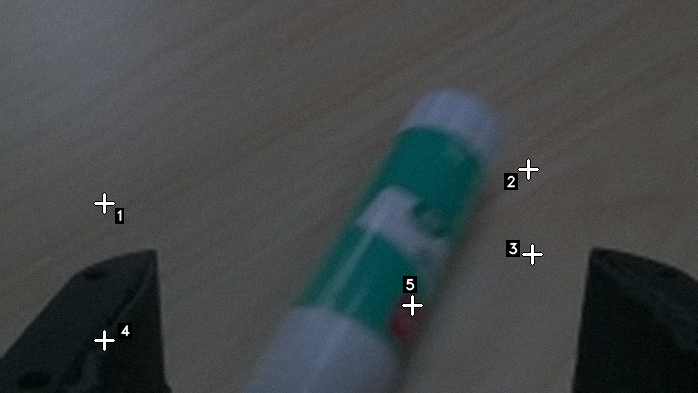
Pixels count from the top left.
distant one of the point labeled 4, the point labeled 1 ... The point labeled 1.
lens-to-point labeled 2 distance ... 20.8 cm.
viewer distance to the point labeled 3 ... 18.9 cm.
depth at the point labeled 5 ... 15.3 cm.
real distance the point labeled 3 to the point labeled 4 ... 13.3 cm.
